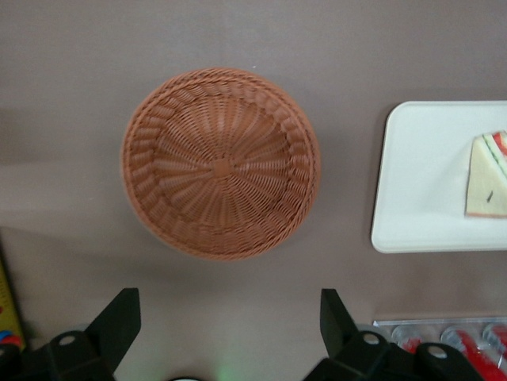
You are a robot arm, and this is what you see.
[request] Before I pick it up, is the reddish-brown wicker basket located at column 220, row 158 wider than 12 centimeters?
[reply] Yes.
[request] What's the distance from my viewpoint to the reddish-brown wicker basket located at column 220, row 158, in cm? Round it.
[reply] Roughly 49 centimeters.
